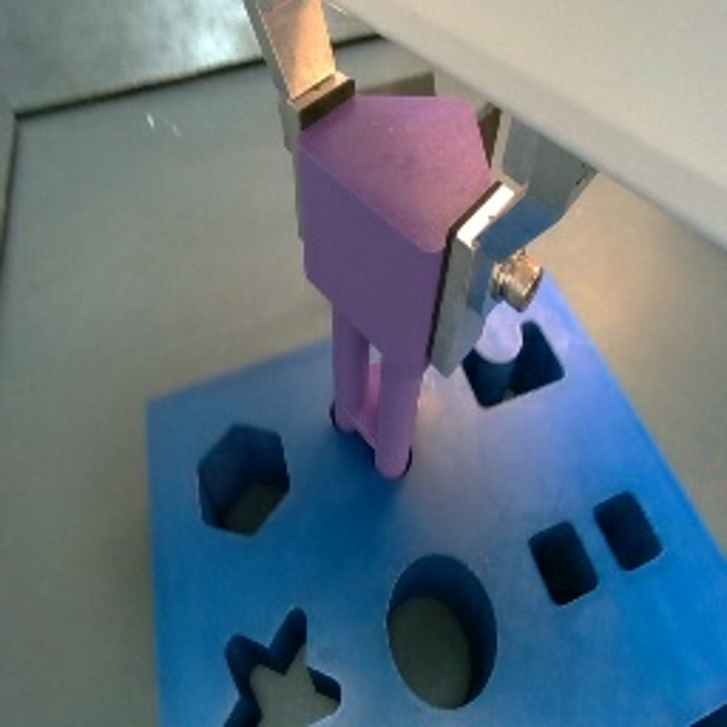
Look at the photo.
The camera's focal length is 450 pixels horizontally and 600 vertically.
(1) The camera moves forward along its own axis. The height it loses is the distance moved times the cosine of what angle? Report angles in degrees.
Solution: 36
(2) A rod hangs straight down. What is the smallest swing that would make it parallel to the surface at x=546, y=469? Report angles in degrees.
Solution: 90
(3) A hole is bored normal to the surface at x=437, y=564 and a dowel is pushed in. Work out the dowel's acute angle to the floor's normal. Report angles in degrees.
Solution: 88
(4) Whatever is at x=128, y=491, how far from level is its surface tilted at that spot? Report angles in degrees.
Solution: 0
